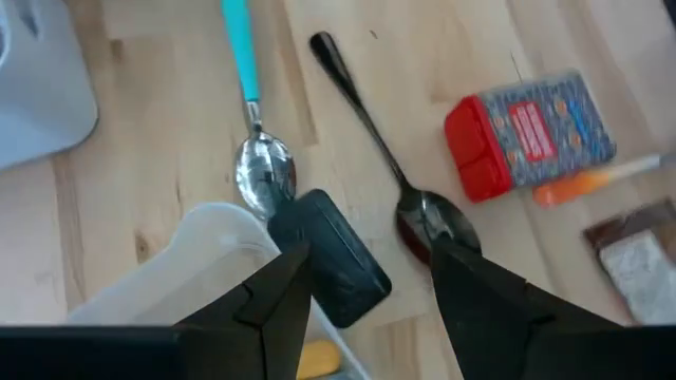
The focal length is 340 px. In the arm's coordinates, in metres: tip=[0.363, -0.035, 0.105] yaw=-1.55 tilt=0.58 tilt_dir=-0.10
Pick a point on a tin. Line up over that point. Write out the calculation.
Tin: pixel (329, 262)
Spot straight below the gripper: (358, 257)
Gap right in the image ≈ -0.012 m
Gap up in the image ≈ -0.002 m
Image right, in the arm's axes = (cos(yaw), sin(yaw)) = (cos(-1.55), sin(-1.55)) = (0.021, -1.000)
Image up, in the arm's axes = (-sin(yaw), cos(yaw)) = (1.000, 0.021)
Move = gap right * image right + gap up * image up = -0.012 * (0.021, -1.000) + (-0.002) * (1.000, 0.021) = (-0.002, 0.012) m
New position = tip + move = (0.363, -0.035) + (-0.002, 0.012) = (0.361, -0.023) m
Distance to move = sqrt((-0.002)^2 + 0.012^2) = 0.012 m
Already lined up (within 0.02 m)? 0.012 < 0.02, so yes
